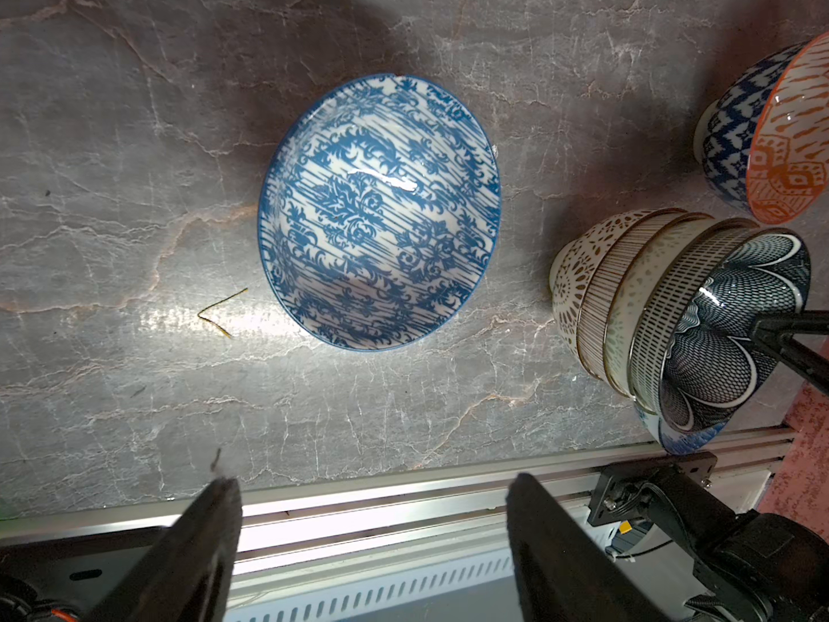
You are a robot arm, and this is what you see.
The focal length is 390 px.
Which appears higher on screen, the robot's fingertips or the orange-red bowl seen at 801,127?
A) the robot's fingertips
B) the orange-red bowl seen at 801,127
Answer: B
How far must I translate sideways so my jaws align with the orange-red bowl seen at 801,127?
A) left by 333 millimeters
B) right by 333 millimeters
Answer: B
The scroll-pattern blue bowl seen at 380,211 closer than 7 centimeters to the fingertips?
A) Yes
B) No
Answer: B
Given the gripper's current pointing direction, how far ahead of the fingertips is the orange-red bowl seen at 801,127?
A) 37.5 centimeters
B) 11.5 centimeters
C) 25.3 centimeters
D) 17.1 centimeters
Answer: C
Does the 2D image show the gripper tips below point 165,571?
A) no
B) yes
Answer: A
